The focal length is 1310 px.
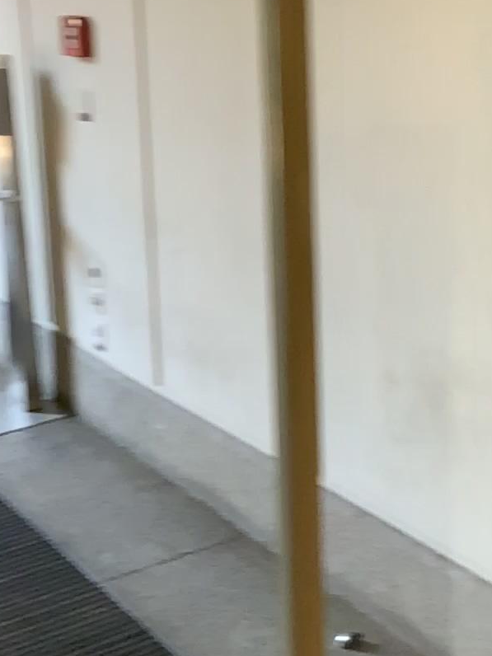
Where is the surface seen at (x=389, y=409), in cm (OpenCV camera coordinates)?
(35, 20, 321)

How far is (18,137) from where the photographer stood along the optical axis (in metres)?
4.60

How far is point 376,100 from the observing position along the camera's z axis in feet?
9.95

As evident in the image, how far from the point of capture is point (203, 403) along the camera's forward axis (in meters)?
4.02

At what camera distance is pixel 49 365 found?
4.96m

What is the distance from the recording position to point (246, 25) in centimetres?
363

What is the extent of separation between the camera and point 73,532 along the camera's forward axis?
13.3 feet

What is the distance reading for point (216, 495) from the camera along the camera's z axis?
4123mm

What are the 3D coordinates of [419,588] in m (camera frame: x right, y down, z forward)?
(0.42, 0.62, 3.21)

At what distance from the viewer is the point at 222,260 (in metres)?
3.76

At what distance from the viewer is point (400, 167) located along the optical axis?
2.99 meters
